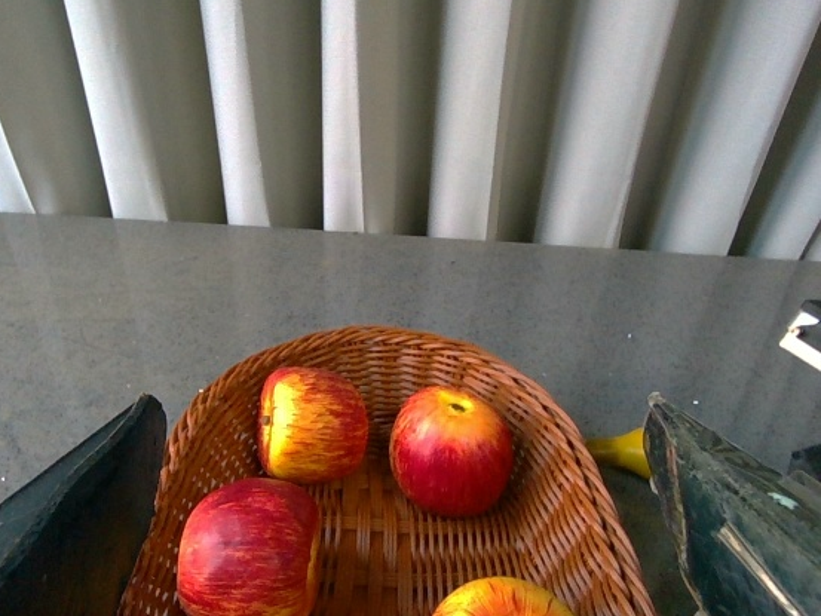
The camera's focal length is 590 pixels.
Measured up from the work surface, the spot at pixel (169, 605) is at forty-three millimetres.
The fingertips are two hundred forty-three millimetres off the work surface.
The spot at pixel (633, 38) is two hundred twenty-nine millimetres above the work surface.
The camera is three hundred fourteen millimetres above the work surface.
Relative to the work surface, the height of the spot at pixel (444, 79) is one hundred eighty-one millimetres.
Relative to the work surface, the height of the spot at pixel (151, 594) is fifty-three millimetres.
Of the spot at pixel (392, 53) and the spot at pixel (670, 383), the spot at pixel (392, 53) is higher.
